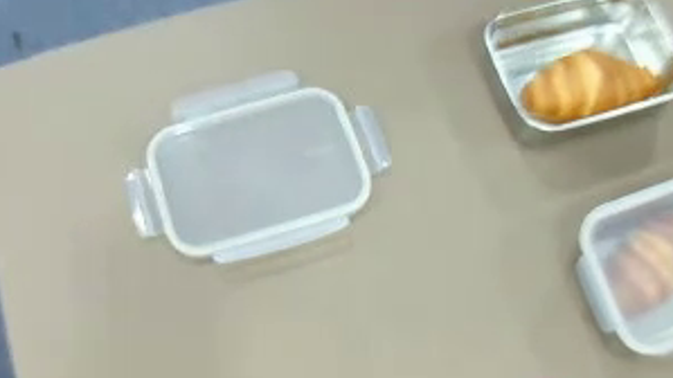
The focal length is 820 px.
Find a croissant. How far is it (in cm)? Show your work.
Pixel: (590, 82)
Opposite edges: (580, 53), (597, 114)
Apparent span = √((597 − 580)² + (114 − 53)²) = 63 px
Real span ≈ 5.8 cm
Depth = focal length × real span ÷ apparent span = 820 × 5.8 ÷ 63 = 75.5 cm
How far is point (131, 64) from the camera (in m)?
0.782
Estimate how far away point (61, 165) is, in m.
0.742
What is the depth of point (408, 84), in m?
0.766
